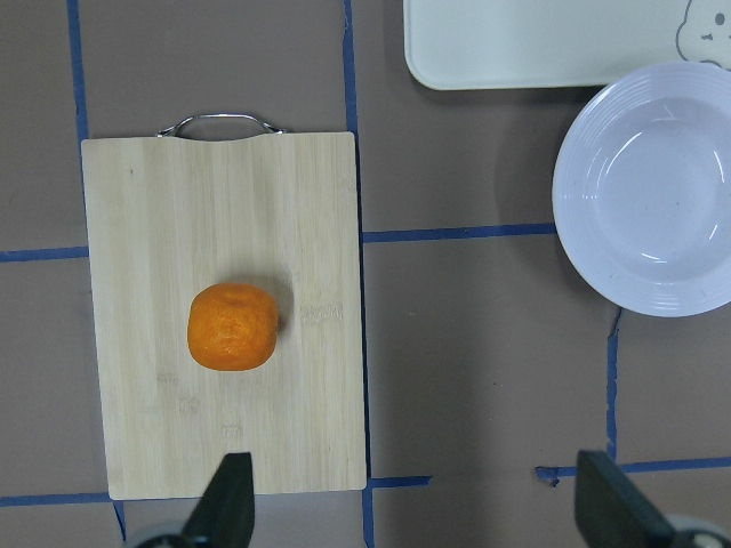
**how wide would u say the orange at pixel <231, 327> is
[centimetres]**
7.4 centimetres

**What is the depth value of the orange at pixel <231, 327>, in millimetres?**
427 millimetres

